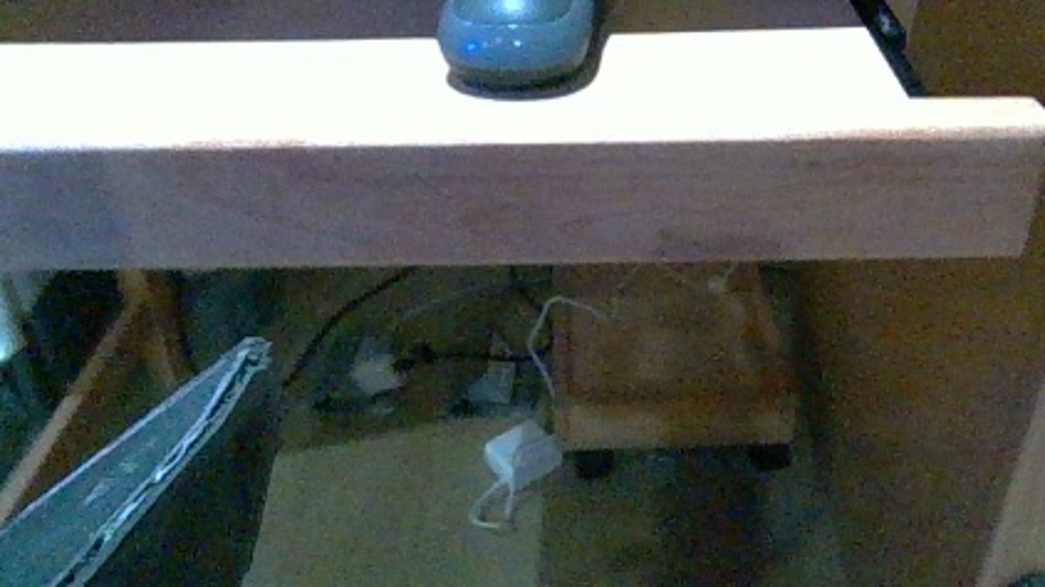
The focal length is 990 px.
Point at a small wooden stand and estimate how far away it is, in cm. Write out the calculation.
Pixel: (667, 355)
Opposite edges: (548, 357), (793, 357)
Size in the image = 793 − 548 = 245 px
Physical size ≈ 26.3 cm
Distance from the camera = focal length × physical size / size in the image = 990 × 26.3 / 245 = 106.3 cm
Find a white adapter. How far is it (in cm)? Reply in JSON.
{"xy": [521, 456], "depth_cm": 104.6}
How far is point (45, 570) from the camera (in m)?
0.068
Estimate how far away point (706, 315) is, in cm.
111.0
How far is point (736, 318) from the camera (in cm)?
110.5
